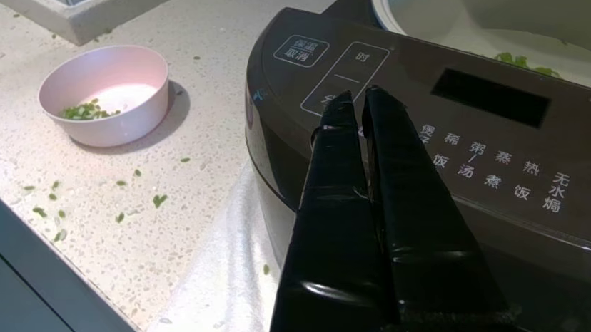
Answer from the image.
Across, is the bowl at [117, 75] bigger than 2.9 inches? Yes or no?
Yes
